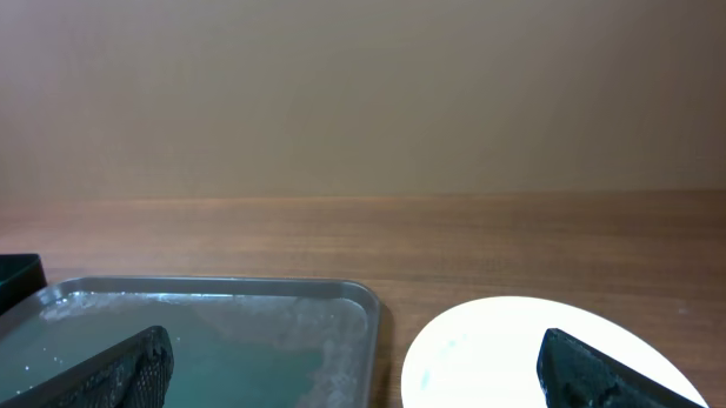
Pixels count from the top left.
**Estimate, in the real 3D scene, the distance from point <99, 218> to the top plate at <513, 355>. Answer in a sentence.**
Measured in 3D, the distance from point <99, 218> to the top plate at <513, 355> is 672 mm.

**As seen in the photo, which lies farther from the camera: point <555, 99> or the top plate at <513, 355>? Answer in a sentence.**
In this photo, of point <555, 99> and the top plate at <513, 355>, the more distant one is point <555, 99>.

**how far apart point <241, 128> and point <255, 48>
Answer in a sentence.**
Taking depth into account, point <241, 128> and point <255, 48> are 128 mm apart.

**Could you tell me how far apart point <159, 107> and point <264, 273> really are? Tell me briefly.**
The Euclidean distance from point <159, 107> to point <264, 273> measures 362 mm.

**How far would I have to move to get from point <555, 99> to point <206, 392> in a straight line? Answer in a sentence.**
The actual distance between point <555, 99> and point <206, 392> is close to 541 mm.

**camera to point <159, 107> distance pls
Tell me briefly.**
The picture puts point <159, 107> at a depth of 617 mm.

**Need to know the nearer one: point <206, 392> or point <241, 128>. Answer in a sentence.**
Measured from the camera, the closer of point <206, 392> and point <241, 128> is point <206, 392>.

